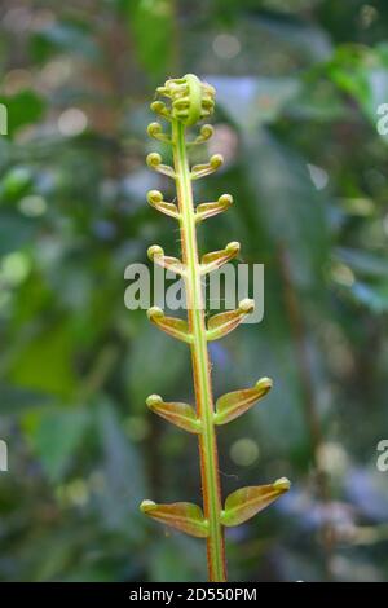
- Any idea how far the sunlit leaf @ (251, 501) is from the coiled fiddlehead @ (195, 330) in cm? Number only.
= 6.3
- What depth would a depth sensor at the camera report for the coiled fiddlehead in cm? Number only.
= 45.9
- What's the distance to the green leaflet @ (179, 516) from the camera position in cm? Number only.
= 46.3
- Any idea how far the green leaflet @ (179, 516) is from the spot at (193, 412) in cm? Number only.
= 3.6
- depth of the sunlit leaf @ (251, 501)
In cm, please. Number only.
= 46.7
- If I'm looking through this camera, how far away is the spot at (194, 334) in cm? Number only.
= 45.9
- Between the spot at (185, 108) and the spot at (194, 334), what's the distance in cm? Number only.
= 8.1
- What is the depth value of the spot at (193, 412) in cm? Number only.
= 46.8
